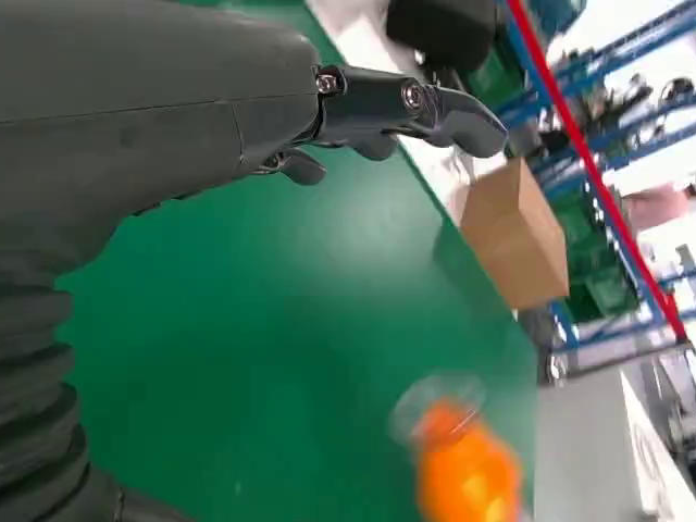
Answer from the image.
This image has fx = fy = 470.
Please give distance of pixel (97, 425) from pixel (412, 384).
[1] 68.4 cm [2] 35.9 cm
2
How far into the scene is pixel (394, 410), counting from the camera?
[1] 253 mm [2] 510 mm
2
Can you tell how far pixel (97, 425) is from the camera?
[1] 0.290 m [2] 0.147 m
1
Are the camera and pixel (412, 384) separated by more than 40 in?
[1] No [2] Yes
1
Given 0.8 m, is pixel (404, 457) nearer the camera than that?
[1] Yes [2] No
1
